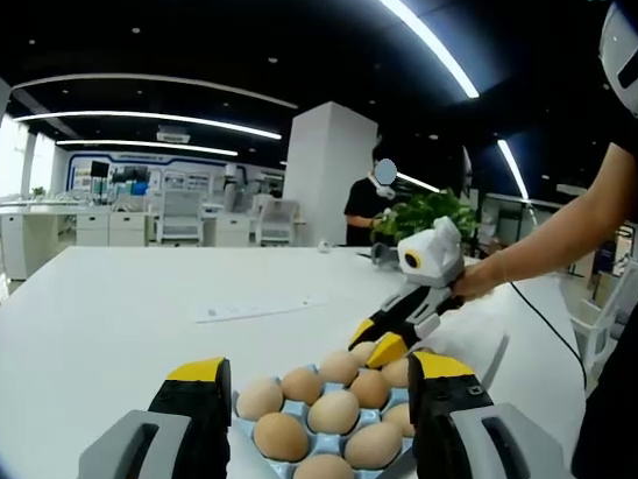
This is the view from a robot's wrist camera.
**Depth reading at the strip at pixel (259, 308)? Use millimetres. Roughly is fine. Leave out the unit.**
457

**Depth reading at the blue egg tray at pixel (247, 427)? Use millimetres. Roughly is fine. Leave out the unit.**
150

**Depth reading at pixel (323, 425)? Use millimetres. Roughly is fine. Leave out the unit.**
157

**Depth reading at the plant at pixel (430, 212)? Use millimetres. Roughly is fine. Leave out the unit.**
742

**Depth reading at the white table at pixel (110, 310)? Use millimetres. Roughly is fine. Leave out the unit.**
303

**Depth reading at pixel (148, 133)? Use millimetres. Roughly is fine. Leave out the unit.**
4759

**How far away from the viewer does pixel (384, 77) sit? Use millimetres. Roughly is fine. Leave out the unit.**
2560

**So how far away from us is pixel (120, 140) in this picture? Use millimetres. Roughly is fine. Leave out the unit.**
4303

